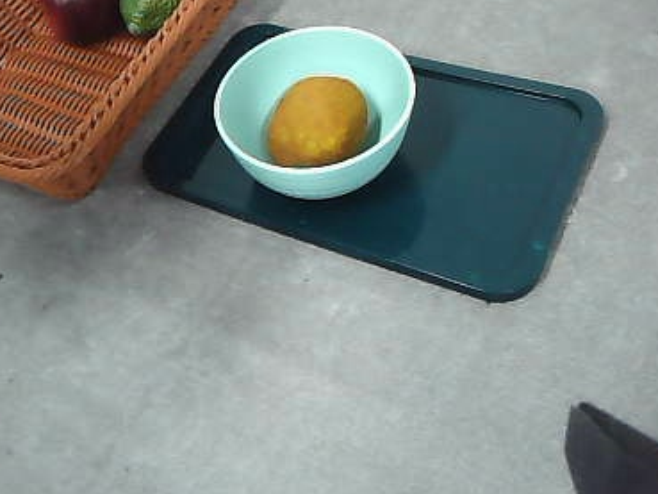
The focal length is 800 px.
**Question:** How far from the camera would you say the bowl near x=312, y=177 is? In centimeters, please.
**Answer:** about 44.4 cm

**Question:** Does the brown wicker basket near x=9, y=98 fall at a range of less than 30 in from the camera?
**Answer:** yep

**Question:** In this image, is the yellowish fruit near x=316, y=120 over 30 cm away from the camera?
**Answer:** yep

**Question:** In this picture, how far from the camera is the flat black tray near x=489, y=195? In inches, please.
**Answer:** about 19.1 in

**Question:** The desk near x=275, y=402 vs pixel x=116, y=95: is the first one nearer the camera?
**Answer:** yep

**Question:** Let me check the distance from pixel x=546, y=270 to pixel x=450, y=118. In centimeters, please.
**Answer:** about 12.5 cm

